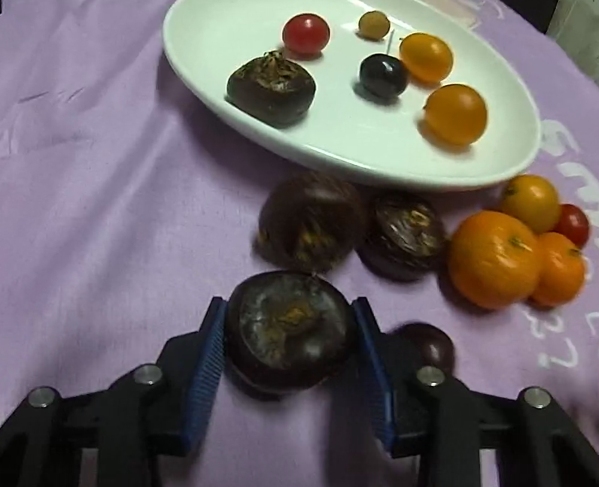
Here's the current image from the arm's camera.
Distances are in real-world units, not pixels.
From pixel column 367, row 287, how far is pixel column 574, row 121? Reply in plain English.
~31.4 centimeters
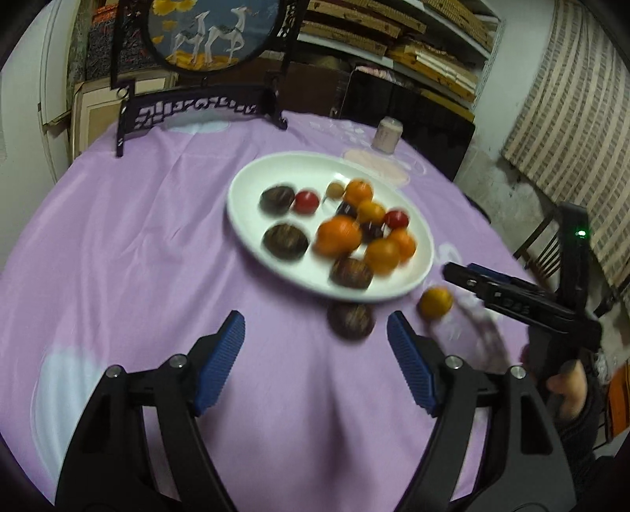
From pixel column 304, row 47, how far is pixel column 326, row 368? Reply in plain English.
~136.6 centimeters
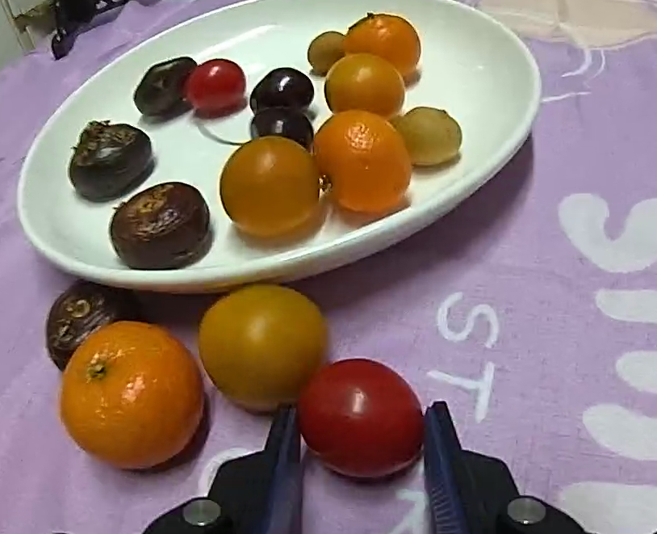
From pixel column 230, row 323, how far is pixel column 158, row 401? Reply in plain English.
~2.9 centimeters
